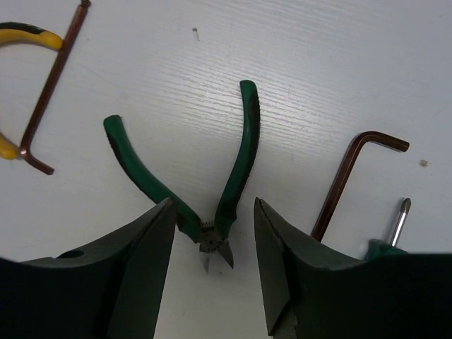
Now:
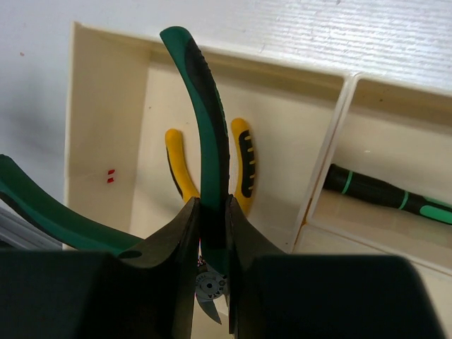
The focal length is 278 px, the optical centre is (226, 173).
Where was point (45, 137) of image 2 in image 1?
out of view
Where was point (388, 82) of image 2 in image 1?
out of view
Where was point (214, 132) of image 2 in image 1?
moved
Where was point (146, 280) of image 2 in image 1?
on the gripper
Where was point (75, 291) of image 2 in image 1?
on the gripper
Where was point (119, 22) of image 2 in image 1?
out of view
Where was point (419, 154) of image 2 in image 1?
out of view
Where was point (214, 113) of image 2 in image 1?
moved
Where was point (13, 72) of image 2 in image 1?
out of view
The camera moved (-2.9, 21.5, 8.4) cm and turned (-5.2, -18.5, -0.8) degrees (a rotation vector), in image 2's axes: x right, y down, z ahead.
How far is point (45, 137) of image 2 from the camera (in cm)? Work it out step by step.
Same point in image 1: out of view, so can't triangulate
Depth by eye ≈ 31.2 cm
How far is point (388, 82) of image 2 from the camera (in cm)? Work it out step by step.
Same point in image 1: out of view, so can't triangulate
Depth by eye ≈ 11.3 cm
